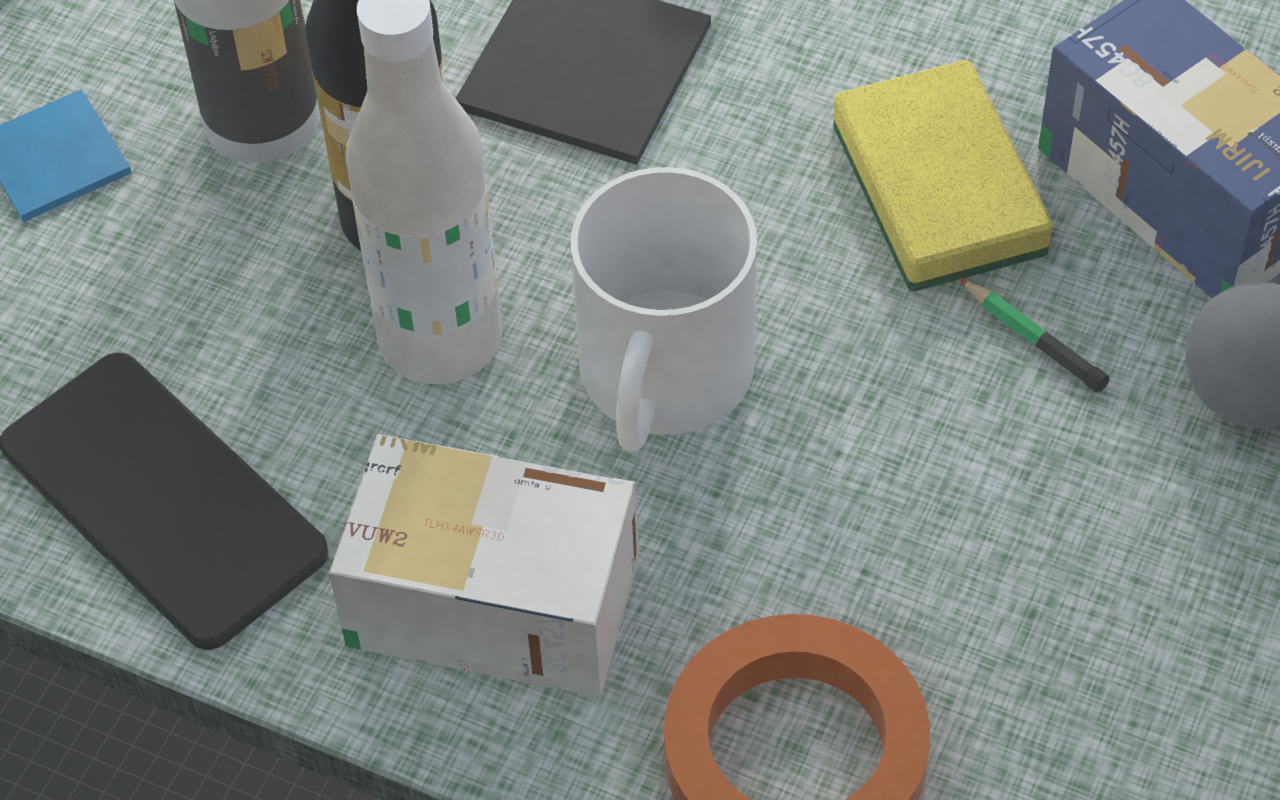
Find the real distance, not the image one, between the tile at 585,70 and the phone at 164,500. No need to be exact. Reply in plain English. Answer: In the real scene, the tile at 585,70 and the phone at 164,500 are separated by 0.3 meters, point to point.
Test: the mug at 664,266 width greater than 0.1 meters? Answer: No.
